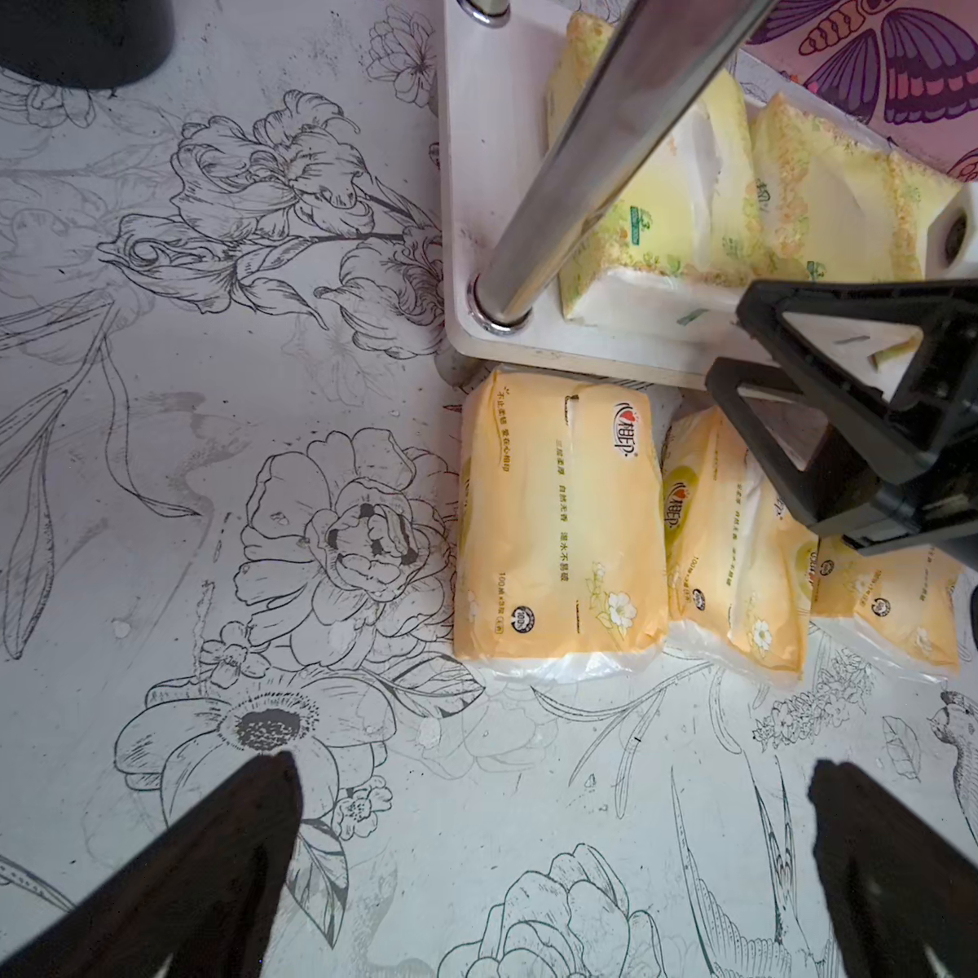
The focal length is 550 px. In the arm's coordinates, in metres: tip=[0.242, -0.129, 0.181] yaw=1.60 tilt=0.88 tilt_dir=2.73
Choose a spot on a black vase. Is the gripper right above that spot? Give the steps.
Black vase: pixel (69, 42)
Where the gripper would land: (380, 716)
Offset right in the picture: about -0.152 m
Offset up in the picture: about 0.250 m
Picture right, in the arm's axes = (cos(yaw), sin(yaw)) = (cos(1.60), sin(1.60)) = (-0.029, 1.000)
Picture up, in the arm's axes = (-sin(yaw), cos(yaw)) = (-1.000, -0.029)
Move = offset right * picture right + offset up * picture up = -0.152 * (-0.029, 1.000) + 0.250 * (-1.000, -0.029) = (-0.246, -0.159) m
Goal = tip + move = (0.242, -0.129) + (-0.246, -0.159) = (-0.004, -0.288) m
Length of the move = sqrt((-0.246)^2 + (-0.159)^2) = 0.293 m
Lined up (within 0.02 m)? 0.293 >= 0.02, so no
